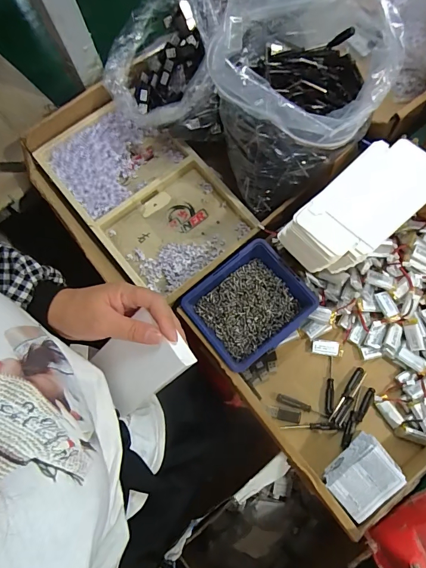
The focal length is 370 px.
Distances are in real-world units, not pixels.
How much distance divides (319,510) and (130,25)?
113.3 cm

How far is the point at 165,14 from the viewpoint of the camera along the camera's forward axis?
0.597 m

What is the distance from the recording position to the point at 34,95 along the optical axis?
2.195 feet

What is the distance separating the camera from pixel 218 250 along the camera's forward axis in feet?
1.788

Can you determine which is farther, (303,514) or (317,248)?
(303,514)

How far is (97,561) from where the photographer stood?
32.1cm

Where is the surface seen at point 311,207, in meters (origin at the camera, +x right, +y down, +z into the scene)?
(0.115, -0.088, 0.423)

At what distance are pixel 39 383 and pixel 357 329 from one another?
399 millimetres

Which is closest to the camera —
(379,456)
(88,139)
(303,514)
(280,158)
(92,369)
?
(92,369)

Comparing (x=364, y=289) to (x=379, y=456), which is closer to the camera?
(x=379, y=456)

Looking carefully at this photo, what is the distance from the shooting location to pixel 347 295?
48.2cm

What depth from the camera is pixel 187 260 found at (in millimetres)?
541

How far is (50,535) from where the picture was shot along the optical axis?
0.659ft

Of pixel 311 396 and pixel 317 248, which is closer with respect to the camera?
pixel 317 248

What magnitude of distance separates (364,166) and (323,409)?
31.0cm

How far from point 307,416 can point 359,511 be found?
120 mm

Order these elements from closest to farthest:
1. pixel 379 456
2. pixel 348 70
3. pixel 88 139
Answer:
pixel 379 456, pixel 348 70, pixel 88 139

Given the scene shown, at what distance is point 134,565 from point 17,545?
0.783 metres

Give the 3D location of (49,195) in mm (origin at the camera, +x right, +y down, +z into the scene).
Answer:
(-239, -129, 565)

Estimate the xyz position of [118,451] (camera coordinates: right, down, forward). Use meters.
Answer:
(-0.088, 0.158, 0.341)

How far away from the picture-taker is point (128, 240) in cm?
56.6

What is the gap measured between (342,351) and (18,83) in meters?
0.703

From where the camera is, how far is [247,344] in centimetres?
47.5
